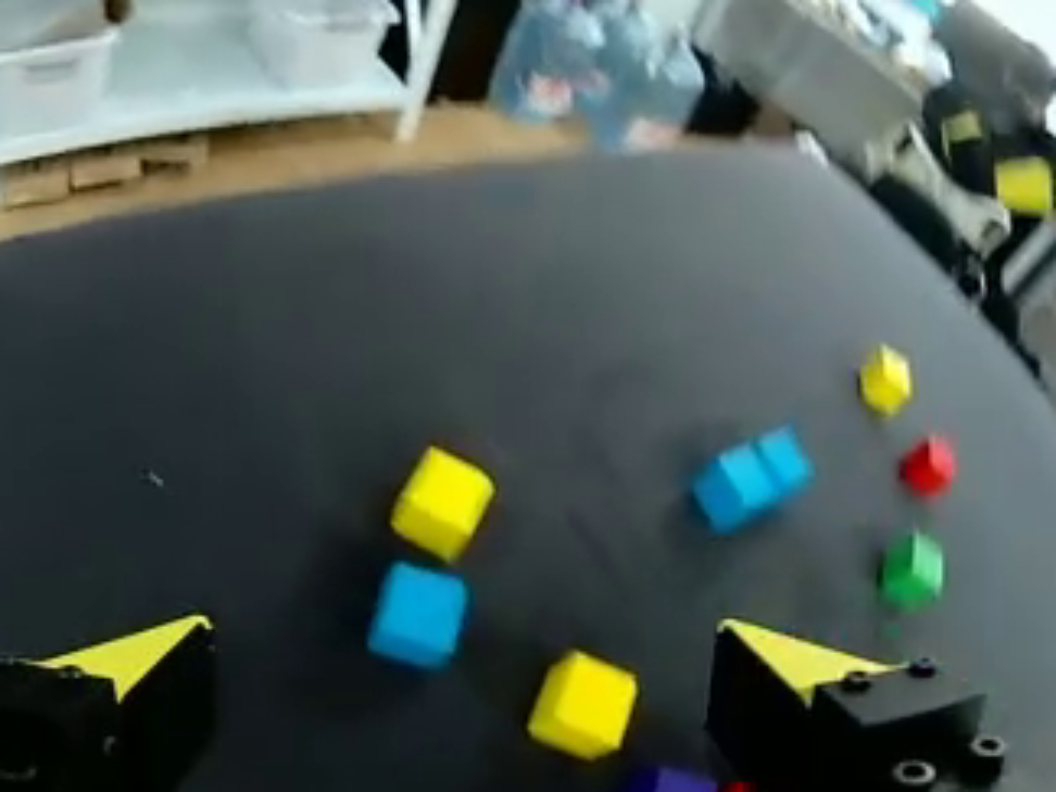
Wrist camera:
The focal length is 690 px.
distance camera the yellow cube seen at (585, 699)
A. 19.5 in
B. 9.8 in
B
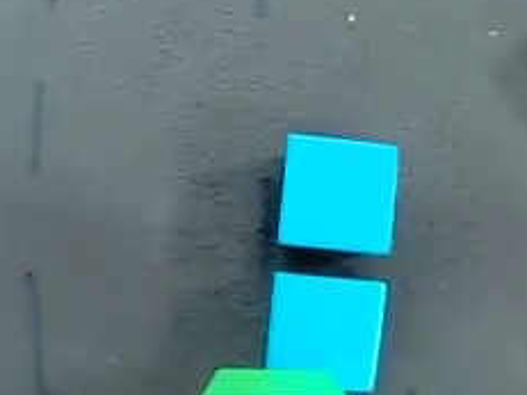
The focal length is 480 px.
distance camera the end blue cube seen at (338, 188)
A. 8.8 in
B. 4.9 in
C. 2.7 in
B
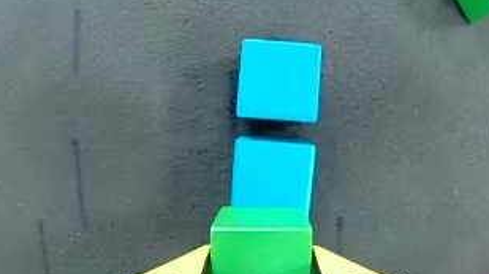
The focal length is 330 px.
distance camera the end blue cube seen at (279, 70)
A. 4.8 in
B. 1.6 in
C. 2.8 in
A
